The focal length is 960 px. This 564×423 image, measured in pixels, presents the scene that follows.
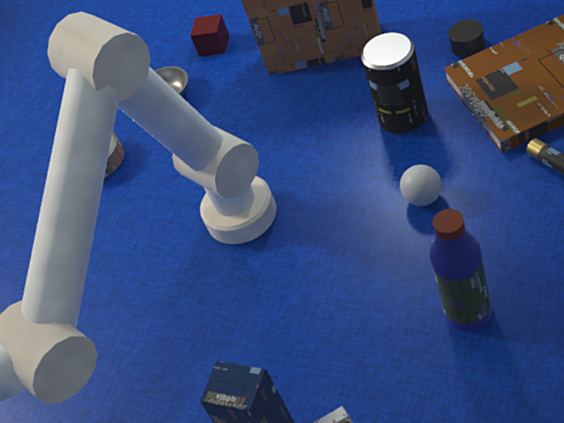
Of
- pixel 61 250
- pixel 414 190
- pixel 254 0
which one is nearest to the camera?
pixel 61 250

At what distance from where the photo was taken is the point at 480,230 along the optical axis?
1.123 m

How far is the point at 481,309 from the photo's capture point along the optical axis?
1019 mm

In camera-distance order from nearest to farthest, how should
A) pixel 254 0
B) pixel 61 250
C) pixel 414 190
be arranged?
pixel 61 250 < pixel 414 190 < pixel 254 0

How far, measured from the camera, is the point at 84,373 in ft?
2.967

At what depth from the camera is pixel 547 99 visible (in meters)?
1.199

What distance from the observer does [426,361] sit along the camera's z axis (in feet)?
3.383

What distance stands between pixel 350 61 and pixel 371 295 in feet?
1.357

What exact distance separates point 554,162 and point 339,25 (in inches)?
14.64

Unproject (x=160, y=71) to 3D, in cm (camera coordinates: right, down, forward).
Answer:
(-18.2, -21.0, 144.3)

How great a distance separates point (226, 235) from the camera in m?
1.197

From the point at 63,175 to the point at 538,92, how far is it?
2.031ft

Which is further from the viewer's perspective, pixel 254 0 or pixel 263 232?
pixel 254 0

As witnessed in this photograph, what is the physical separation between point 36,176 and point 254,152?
0.414 m

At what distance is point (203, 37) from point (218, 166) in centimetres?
40.1

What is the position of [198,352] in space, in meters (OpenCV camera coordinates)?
(-0.097, 0.164, 1.119)

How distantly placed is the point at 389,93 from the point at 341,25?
0.185m

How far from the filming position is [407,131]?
1.248 m

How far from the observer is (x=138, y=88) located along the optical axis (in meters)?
0.973

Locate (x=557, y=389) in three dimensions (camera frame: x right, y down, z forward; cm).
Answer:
(27.7, 18.0, 97.1)

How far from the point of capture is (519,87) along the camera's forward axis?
48.23 inches

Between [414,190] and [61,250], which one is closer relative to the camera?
[61,250]
